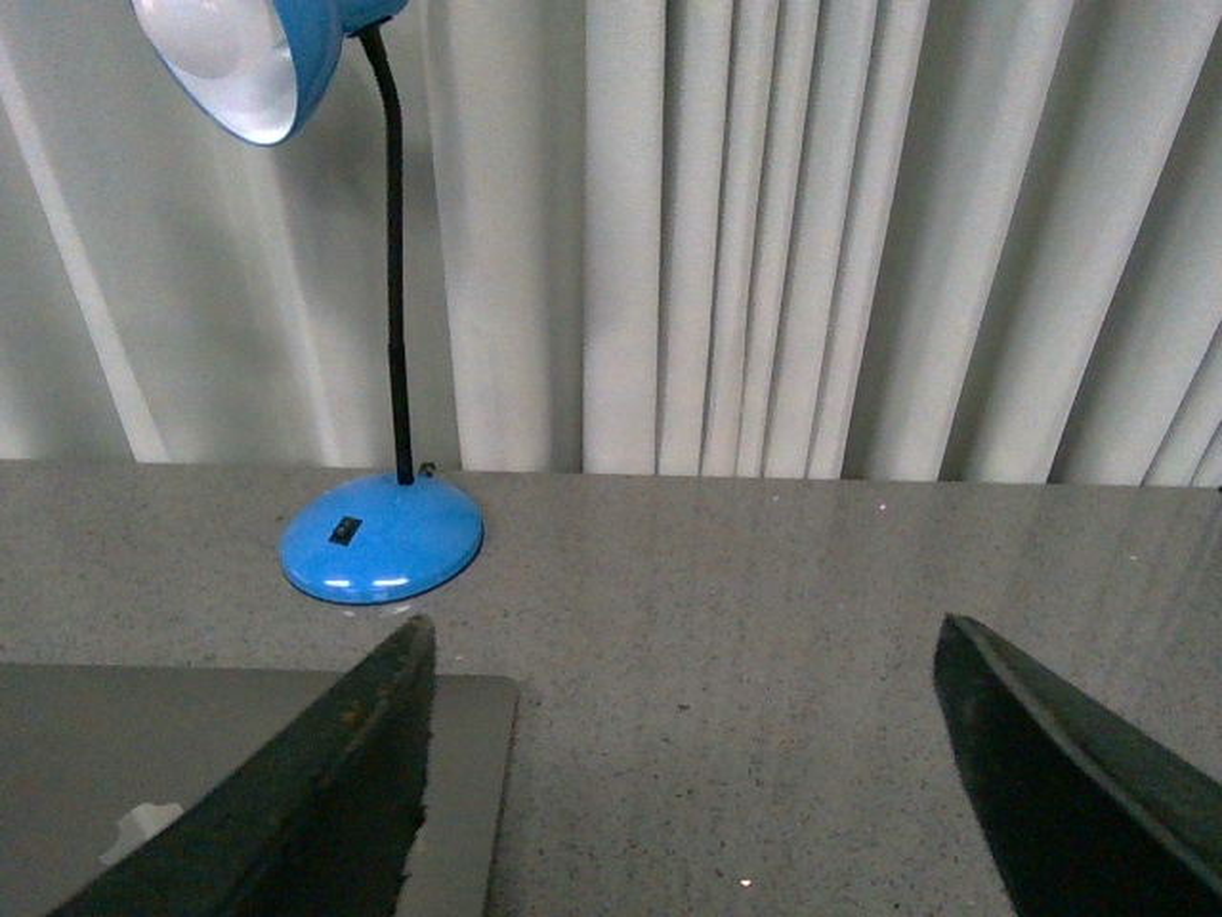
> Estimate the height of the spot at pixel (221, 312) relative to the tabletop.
11.8 centimetres
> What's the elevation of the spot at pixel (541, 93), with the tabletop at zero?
28.2 centimetres
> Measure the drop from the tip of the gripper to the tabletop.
25.5 centimetres
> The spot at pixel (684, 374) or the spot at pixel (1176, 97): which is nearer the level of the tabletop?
the spot at pixel (684, 374)
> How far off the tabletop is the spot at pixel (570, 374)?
7.6 centimetres
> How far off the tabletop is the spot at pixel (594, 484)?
0.0 centimetres
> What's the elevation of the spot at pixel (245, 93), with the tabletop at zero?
29.2 centimetres
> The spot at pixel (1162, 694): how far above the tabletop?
0.0 centimetres
